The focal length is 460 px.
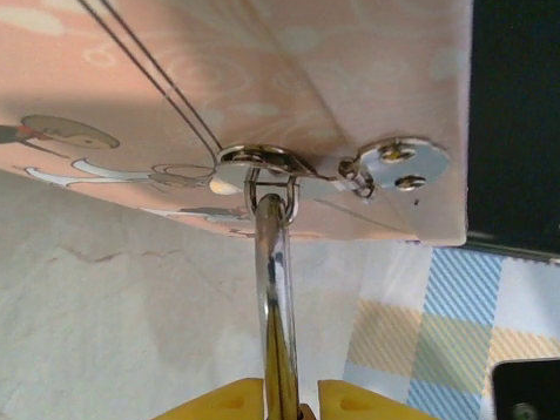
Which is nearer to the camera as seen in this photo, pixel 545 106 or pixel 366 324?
pixel 545 106

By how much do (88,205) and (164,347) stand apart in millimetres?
81

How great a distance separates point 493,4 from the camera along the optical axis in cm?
46.2

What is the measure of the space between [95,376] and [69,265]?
0.149 ft

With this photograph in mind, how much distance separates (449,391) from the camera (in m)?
0.57

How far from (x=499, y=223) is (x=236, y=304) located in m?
0.27

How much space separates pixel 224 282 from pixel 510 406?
145mm

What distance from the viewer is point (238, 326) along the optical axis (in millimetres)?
269

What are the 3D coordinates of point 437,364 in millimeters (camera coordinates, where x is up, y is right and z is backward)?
(-199, 203, -580)

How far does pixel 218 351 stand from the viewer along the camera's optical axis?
9.89 inches

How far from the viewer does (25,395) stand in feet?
0.45

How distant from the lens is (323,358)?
45.4cm

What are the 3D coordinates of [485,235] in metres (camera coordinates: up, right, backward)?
(-0.023, 0.186, -0.411)

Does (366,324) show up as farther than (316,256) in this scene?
Yes

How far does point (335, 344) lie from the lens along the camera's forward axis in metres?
0.49

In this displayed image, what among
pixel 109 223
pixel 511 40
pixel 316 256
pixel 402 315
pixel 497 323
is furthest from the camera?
pixel 402 315

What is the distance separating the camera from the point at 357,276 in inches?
21.48

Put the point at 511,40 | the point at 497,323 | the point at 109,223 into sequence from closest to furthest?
the point at 109,223 < the point at 511,40 < the point at 497,323

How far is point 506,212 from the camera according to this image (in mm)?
406

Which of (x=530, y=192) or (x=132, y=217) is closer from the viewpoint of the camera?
(x=132, y=217)

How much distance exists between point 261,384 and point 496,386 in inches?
5.36

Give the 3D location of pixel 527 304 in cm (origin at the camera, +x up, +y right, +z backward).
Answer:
(-11.8, 31.0, -56.2)
